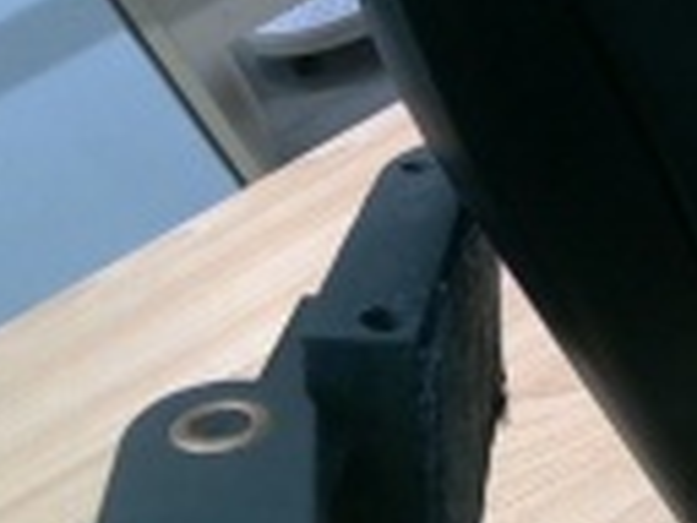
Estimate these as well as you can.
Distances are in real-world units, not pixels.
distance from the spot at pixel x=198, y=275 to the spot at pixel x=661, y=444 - 477 millimeters
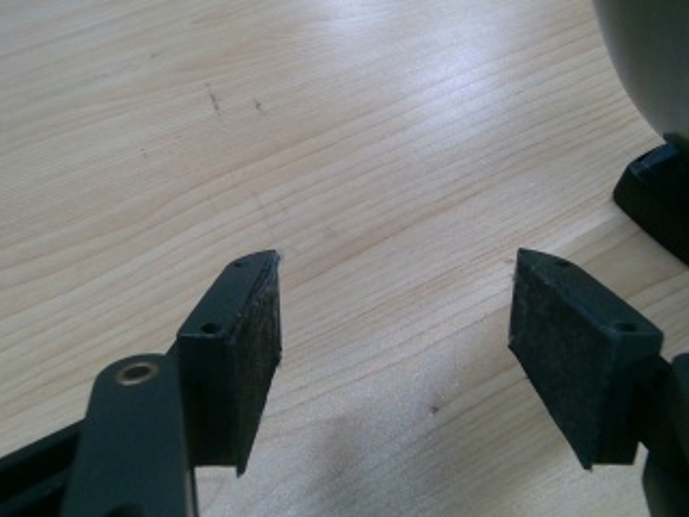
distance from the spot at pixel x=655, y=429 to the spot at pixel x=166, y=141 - 240 millimeters
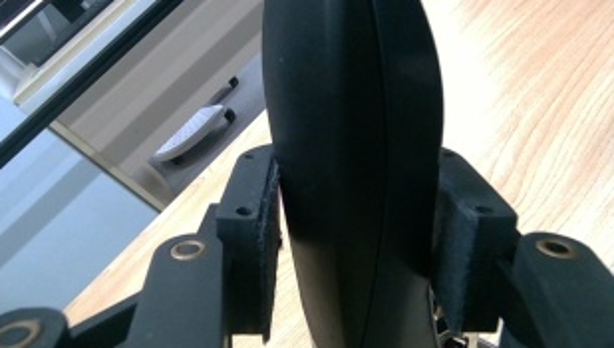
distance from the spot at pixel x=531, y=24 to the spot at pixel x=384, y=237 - 398 millimeters
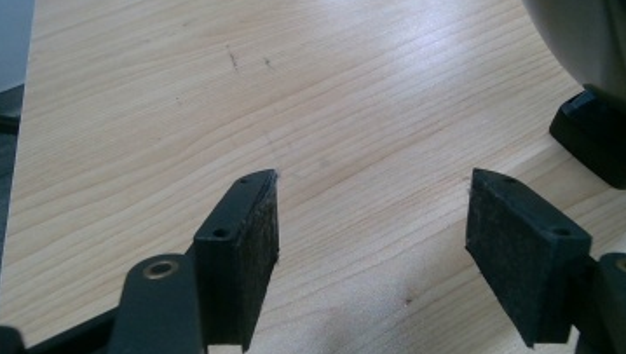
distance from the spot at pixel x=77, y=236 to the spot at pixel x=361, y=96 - 170 millimeters
